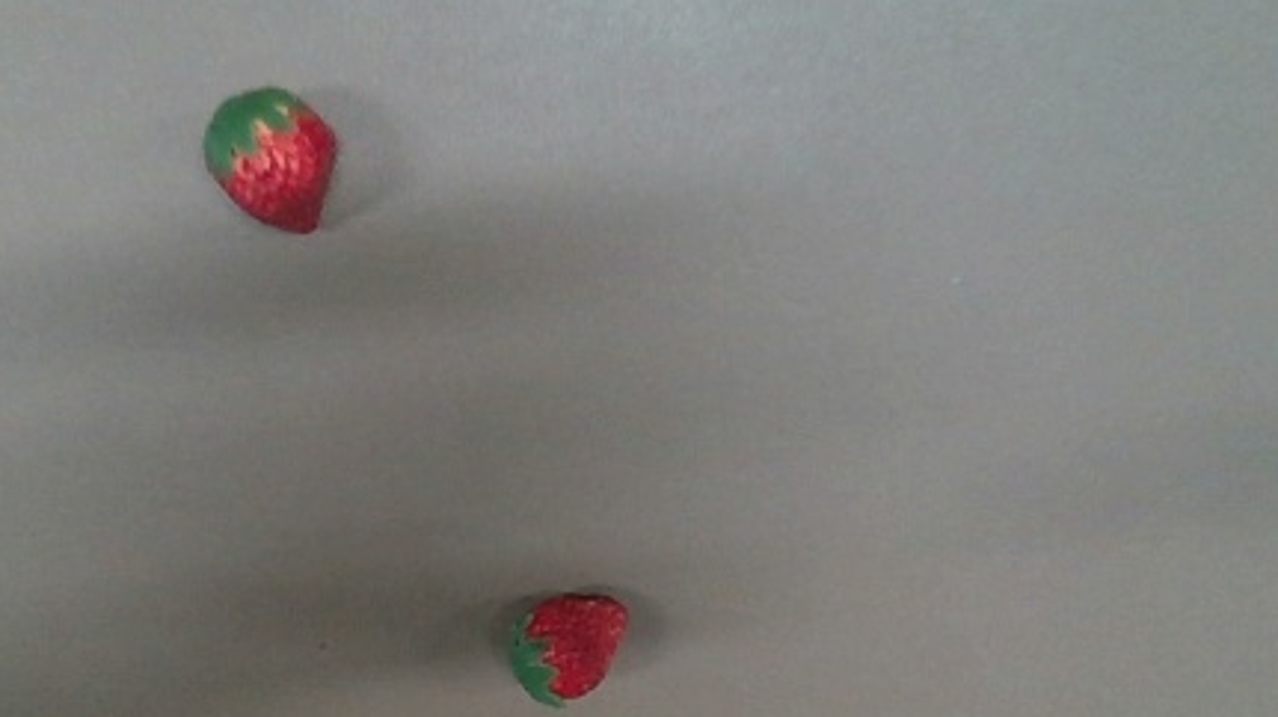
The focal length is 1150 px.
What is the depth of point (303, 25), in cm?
29.7
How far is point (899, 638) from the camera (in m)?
0.358
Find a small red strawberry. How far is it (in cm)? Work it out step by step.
Pixel: (265, 143)
Endpoints: (205, 138), (330, 172)
Size in the image = √((330 - 205)² + (172 - 138)²) = 130 px
Actual size ≈ 3.2 cm
Depth = focal length · actual size / size in the image = 1150 · 3.2 / 130 = 28.3 cm
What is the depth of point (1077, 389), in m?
0.326
